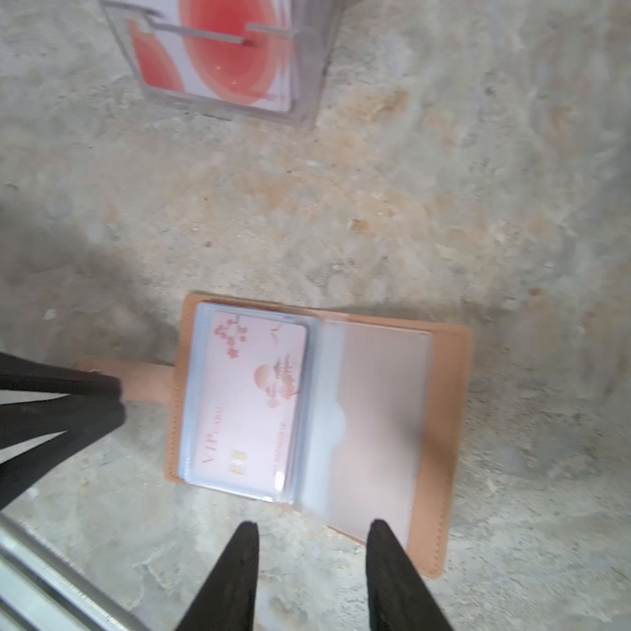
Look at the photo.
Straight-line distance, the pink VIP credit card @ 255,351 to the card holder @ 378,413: 7.1cm.
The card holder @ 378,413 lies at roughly 17.6cm from the camera.
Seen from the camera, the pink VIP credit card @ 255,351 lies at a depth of 19.1cm.
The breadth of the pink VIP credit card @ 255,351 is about 5.4cm.
